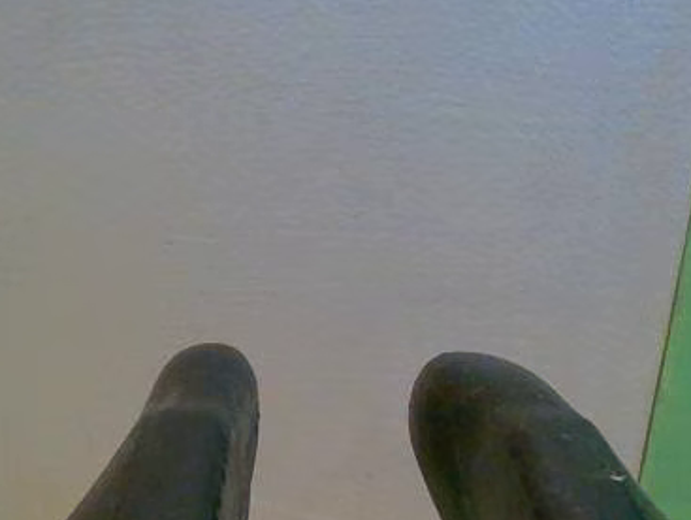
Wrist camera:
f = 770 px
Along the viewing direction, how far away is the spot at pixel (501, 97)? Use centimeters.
Approx. 29.2 centimeters.
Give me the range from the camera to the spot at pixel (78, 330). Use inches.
Approx. 14.0 inches.
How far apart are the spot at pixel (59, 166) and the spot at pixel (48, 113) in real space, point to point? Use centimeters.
Approx. 2.3 centimeters.
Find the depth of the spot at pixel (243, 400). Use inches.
Approx. 3.3 inches.
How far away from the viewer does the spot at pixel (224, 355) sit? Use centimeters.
Approx. 9.6 centimeters.
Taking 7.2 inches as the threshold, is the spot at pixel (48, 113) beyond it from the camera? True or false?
True.
